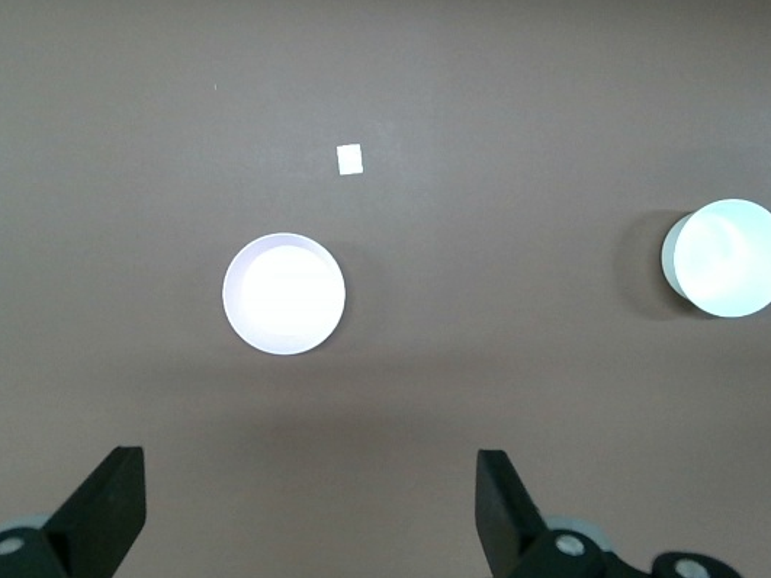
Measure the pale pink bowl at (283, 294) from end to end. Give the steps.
Actual span ≈ 12.5 cm
Endpoints: (222, 294), (346, 294)
Span in pixels = 346 - 222 = 124 px
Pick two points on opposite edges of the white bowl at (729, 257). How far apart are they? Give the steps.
Actual span ≈ 11.8 cm
Endpoints: (702, 207), (754, 312)
Span in pixels = √((754 - 702)² + (312 - 207)²) = 117 px
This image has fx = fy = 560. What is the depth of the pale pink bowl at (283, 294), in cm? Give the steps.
Distance from the camera = focal length · actual span / span in pixels = 560 · 12.5 / 124 = 56.5 cm
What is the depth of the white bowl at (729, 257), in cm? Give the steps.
Distance from the camera = focal length · actual span / span in pixels = 560 · 11.8 / 117 = 56.5 cm
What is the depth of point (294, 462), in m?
0.60
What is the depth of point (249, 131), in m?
0.59
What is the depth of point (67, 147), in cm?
58.5
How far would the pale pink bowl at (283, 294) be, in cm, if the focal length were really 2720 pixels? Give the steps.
Distance from the camera = focal length · actual span / span in pixels = 2720 · 12.5 / 124 = 274.2 cm
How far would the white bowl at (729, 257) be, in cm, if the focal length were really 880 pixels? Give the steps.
Distance from the camera = focal length · actual span / span in pixels = 880 · 11.8 / 117 = 88.8 cm
